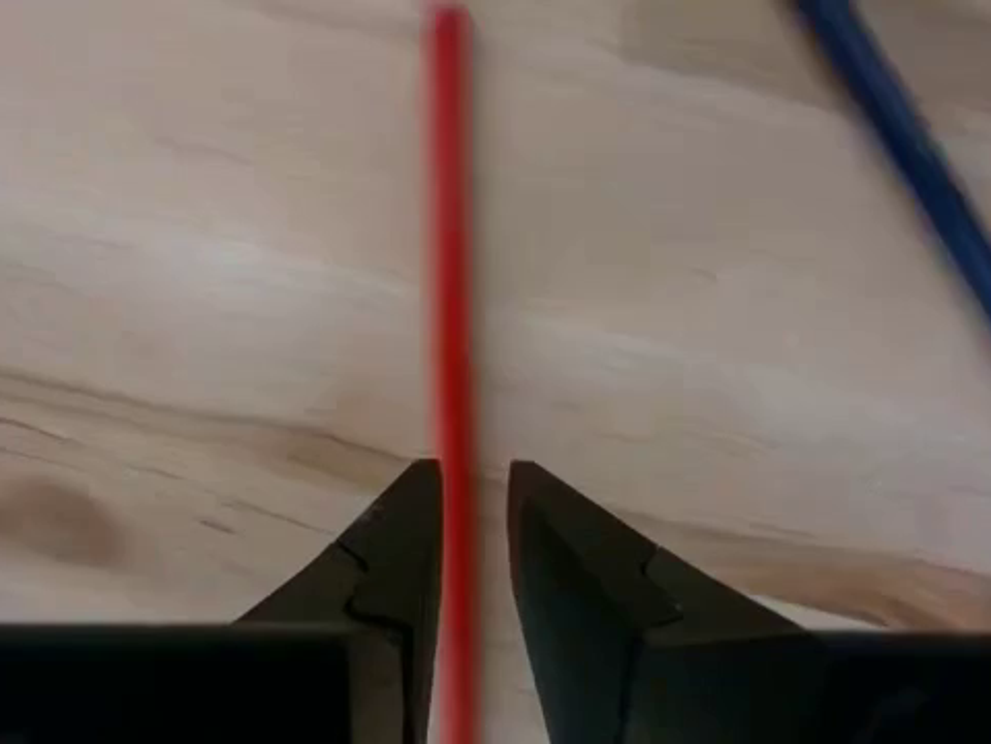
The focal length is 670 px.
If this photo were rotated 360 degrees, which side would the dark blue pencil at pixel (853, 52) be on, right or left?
Right
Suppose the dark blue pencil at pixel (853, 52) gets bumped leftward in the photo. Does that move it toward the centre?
Yes
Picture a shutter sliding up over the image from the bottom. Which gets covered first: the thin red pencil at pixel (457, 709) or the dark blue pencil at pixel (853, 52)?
The thin red pencil
